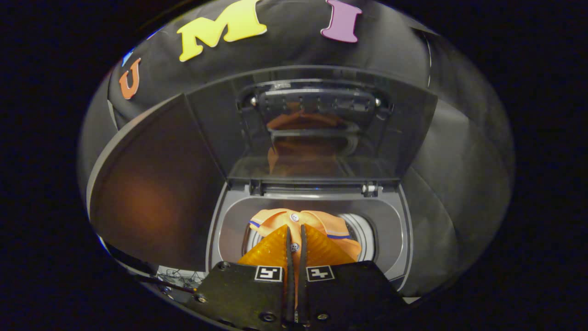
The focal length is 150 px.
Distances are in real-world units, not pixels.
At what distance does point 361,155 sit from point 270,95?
16.2 cm

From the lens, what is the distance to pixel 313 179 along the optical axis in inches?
10.05

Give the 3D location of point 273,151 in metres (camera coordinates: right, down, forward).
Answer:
(-0.038, -0.027, 0.219)

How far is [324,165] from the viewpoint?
0.766 feet

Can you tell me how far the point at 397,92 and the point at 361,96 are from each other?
54mm

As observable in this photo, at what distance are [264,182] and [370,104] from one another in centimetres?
22.6

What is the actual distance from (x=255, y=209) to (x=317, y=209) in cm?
12.5

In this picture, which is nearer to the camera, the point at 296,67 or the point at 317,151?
the point at 296,67

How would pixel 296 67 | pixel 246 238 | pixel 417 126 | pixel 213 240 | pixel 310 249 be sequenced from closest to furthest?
pixel 310 249
pixel 296 67
pixel 417 126
pixel 213 240
pixel 246 238

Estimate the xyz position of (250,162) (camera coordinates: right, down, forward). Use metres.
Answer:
(-0.078, -0.010, 0.236)

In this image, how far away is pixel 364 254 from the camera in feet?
0.777

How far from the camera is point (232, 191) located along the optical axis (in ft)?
0.884

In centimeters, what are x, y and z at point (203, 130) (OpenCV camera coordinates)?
(-14.9, -6.7, 19.1)

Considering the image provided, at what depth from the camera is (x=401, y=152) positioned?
0.195 meters

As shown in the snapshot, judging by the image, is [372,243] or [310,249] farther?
[372,243]

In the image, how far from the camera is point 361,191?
257 millimetres

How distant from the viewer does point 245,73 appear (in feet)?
0.426

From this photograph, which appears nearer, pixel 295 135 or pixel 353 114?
pixel 353 114

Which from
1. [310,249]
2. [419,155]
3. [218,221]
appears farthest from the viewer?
[419,155]

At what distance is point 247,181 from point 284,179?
7.4cm

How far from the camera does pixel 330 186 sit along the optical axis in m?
0.265

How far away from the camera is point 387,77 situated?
0.118 metres

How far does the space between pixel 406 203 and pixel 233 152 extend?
1.054 feet
